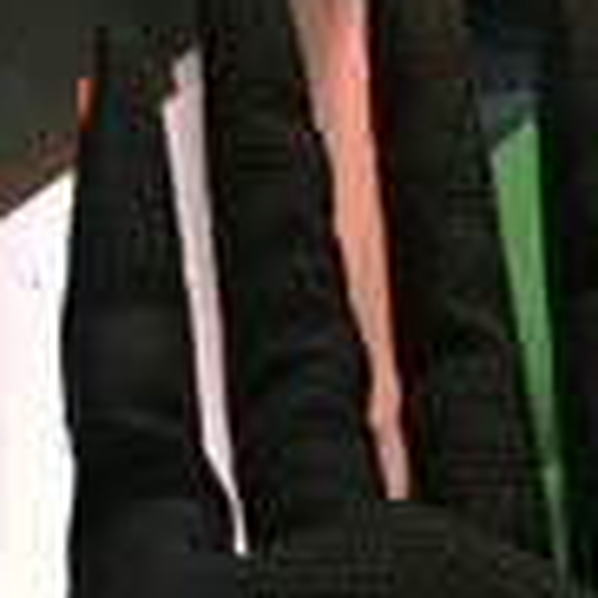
**Compare the surface at (9, 193) with the surface at (82, 29): which one is closer to the camera?**
surface at (9, 193)

**Would the surface at (23, 515) be more than 40 centimeters from the camera in this shot?**
no

**Estimate how far the surface at (82, 29) lies from the surface at (23, 515) in the physical scene. Use cm.**
10.2

